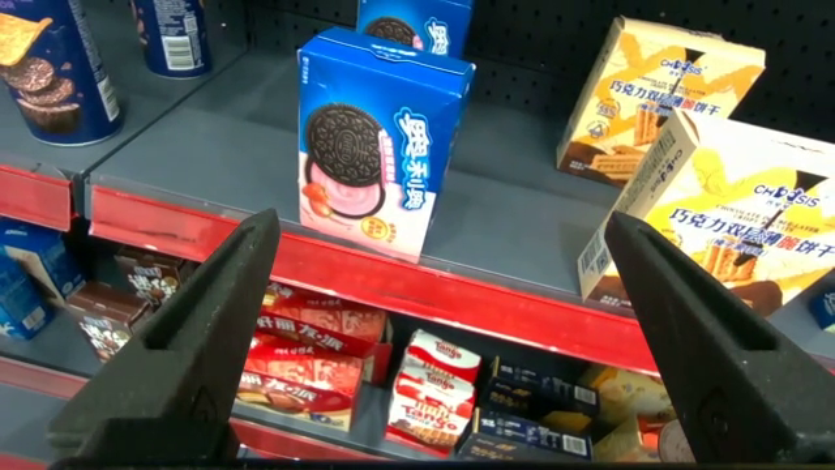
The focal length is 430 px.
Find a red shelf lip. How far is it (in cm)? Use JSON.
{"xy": [35, 197], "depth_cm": 33.5}
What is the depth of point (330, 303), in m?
0.657
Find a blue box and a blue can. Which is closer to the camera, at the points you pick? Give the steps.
Blue box: pixel (422, 24), depth ~ 37.6 cm
Blue can: pixel (170, 18), depth ~ 42.7 cm
Comparison: 37.6 < 42.7
Closer to the camera: blue box
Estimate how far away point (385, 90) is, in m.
0.244
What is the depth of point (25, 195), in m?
0.335
